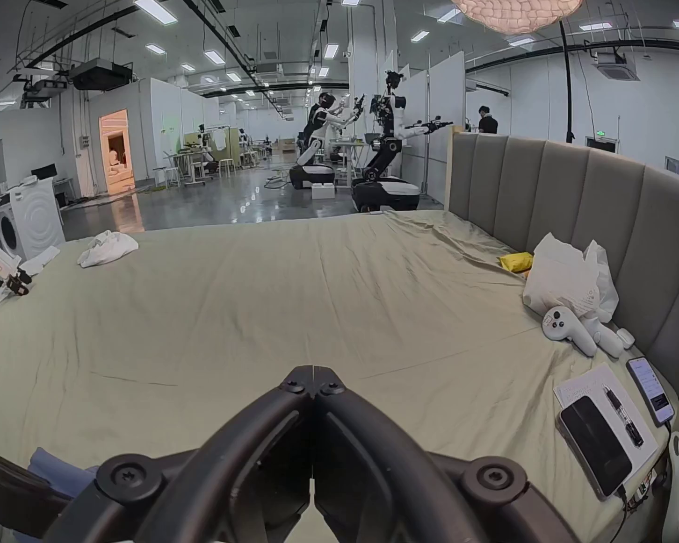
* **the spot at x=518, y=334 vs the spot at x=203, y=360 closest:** The spot at x=203, y=360
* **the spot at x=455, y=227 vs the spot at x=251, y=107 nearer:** The spot at x=455, y=227
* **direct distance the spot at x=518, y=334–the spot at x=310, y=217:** 255 cm
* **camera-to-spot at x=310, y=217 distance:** 279 cm
